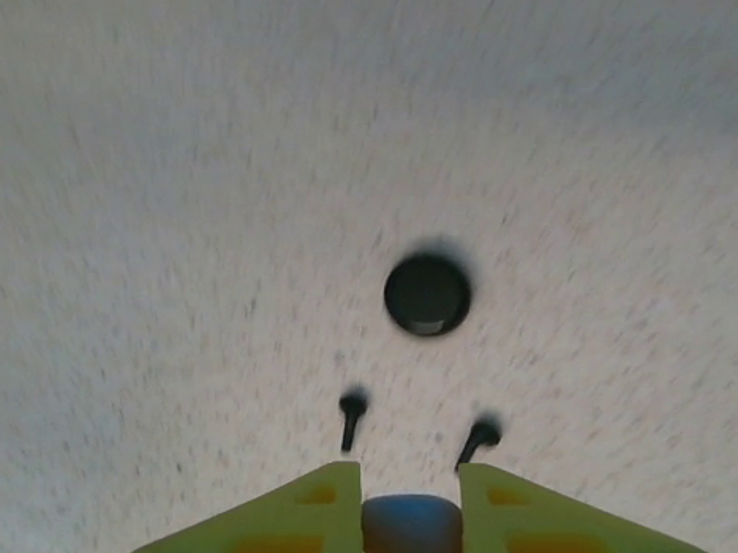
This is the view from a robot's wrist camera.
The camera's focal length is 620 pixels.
**Question:** The spot at 147,477 and the pale lilac earbud seen at 416,544: which one is nearer to the camera?
**Answer:** The pale lilac earbud seen at 416,544.

**Question:** How much distance separates the camera from the spot at 149,331?
**Answer:** About 39.7 centimetres.

**Question:** If I drew a straight line from the spot at 441,193 to the pale lilac earbud seen at 416,544, how long would it be?
**Answer:** About 29.8 centimetres.

**Question:** Tell me the distance from the viewpoint to the spot at 308,158.
**Answer:** About 39.3 centimetres.

**Question:** Work out how far the spot at 441,193 is from the camera's viewpoint.
**Answer:** About 36.6 centimetres.

**Question:** How far from the camera would you say the spot at 474,37 is?
**Answer:** About 38.1 centimetres.

